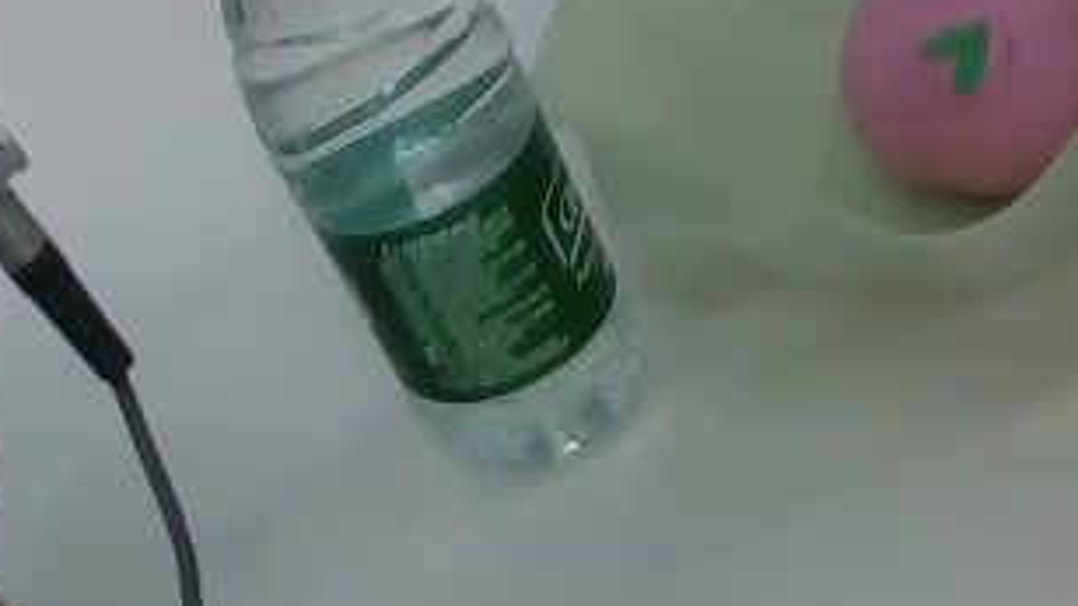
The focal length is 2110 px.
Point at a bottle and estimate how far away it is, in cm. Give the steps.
Location: (386, 85)
Opposite edges: (273, 164), (508, 46)
Apparent size = √((508 - 273)² + (164 - 46)²) = 263 px
Actual size ≈ 5.8 cm
Depth = focal length · actual size / apparent size = 2110 · 5.8 / 263 = 46.5 cm
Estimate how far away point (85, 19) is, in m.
0.799
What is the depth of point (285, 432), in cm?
57.1
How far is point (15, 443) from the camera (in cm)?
61.7
